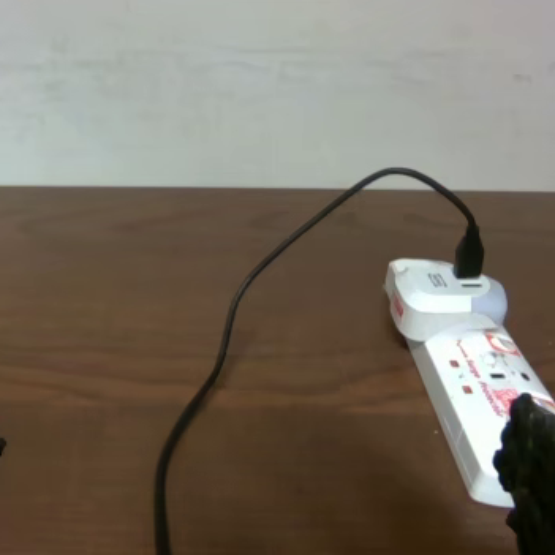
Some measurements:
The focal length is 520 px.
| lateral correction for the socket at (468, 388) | right |
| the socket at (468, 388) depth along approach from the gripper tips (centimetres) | 16.0 |
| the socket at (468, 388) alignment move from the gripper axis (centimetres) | right: 12.9, then down: 10.8 |
